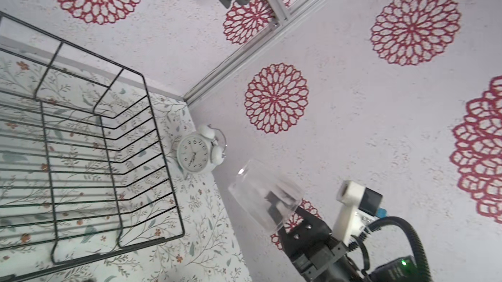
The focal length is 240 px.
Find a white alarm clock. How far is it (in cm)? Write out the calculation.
Position in the image: (201, 154)
Opposite edges: (191, 133), (213, 168)
Size in pixels = √((213 - 191)² + (168 - 133)²) = 41 px
True size ≈ 10.7 cm
Depth = focal length × true size / size in pixels = 240 × 10.7 / 41 = 62.6 cm
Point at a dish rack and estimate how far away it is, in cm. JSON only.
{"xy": [33, 187], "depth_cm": 37.4}
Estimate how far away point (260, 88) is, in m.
0.799
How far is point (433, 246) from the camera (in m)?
0.563
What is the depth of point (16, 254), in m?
0.326
